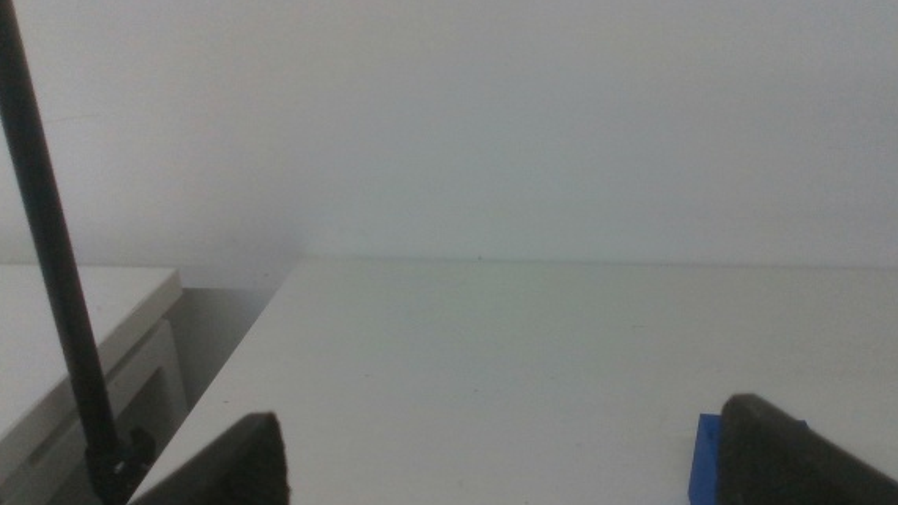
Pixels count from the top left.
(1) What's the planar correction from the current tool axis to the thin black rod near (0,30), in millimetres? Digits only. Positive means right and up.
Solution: -255, 58
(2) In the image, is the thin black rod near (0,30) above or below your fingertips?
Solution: above
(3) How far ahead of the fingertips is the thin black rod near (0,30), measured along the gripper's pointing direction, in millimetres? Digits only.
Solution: 291
